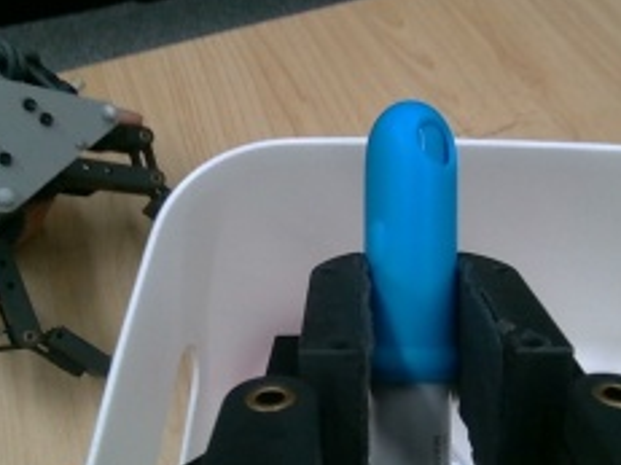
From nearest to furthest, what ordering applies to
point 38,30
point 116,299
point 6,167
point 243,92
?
point 6,167 → point 116,299 → point 243,92 → point 38,30

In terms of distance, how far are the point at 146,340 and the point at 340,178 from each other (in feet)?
0.250

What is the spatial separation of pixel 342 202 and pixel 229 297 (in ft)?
0.184

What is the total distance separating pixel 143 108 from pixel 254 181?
23.8cm

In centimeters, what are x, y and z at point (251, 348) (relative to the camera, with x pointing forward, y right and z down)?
(25.3, -2.5, 5.0)

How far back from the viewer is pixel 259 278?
0.225m

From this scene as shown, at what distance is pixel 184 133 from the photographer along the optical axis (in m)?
0.381

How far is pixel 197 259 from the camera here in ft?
0.607

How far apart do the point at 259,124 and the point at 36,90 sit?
0.580ft

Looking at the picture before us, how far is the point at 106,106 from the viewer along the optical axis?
0.234 meters

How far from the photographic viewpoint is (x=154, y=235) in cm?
15.7

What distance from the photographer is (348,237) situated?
0.700 feet

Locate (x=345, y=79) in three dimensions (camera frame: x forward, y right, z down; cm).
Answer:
(40.3, 2.5, -10.4)

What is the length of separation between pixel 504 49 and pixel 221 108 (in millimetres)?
204

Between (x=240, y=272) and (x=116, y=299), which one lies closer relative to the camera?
(x=240, y=272)

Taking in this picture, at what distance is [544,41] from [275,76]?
19.7cm

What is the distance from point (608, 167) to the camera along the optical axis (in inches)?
6.87

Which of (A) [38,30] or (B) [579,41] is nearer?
(B) [579,41]

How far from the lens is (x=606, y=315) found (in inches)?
9.82

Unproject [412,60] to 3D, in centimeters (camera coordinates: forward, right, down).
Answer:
(41.2, 7.3, -12.1)

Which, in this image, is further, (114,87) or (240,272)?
(114,87)

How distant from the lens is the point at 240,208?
0.189 m

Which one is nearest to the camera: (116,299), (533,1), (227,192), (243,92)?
(227,192)
